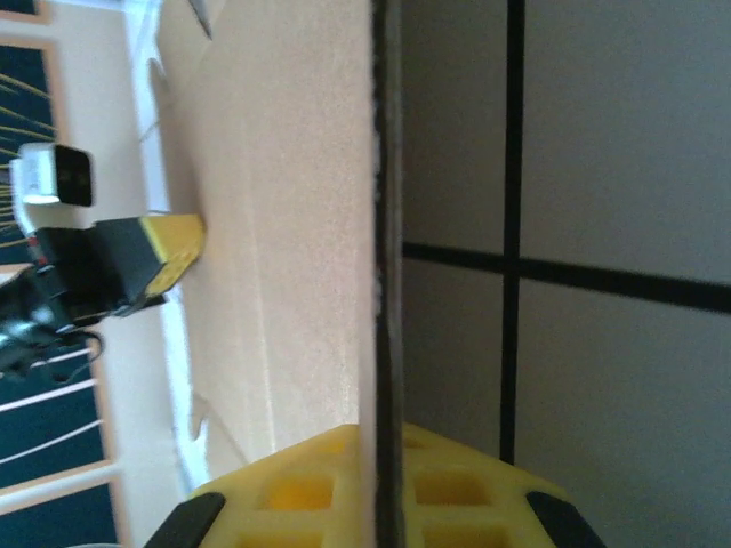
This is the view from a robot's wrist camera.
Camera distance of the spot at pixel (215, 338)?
Approximately 14.2in.
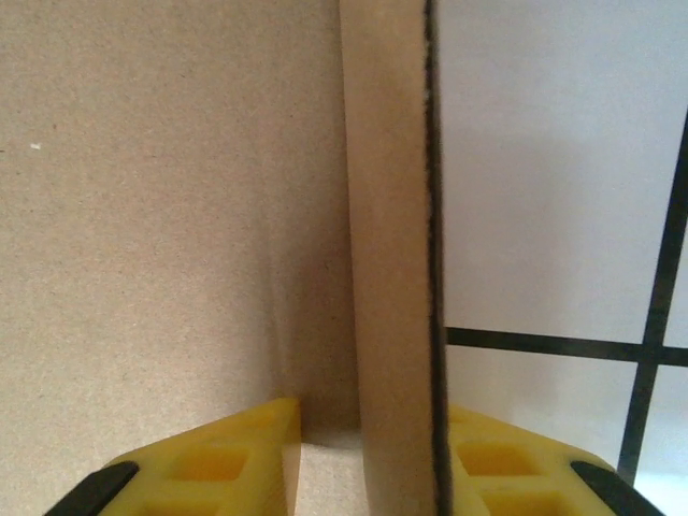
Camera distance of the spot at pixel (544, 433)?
Approximately 3.6in.
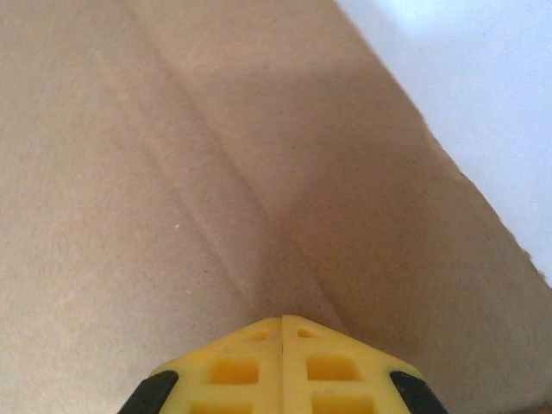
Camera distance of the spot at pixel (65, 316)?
Approximately 4.2in.
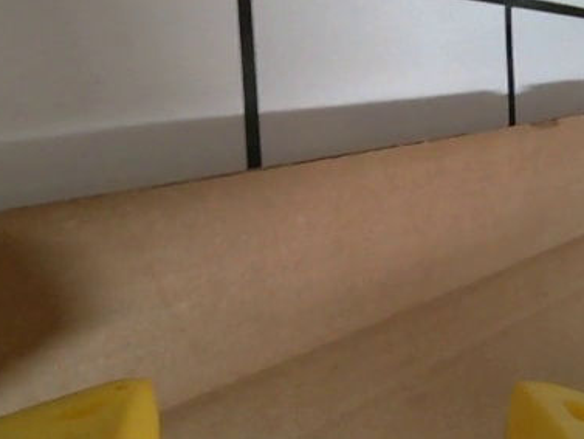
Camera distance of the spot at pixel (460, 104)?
Approximately 7.0in.
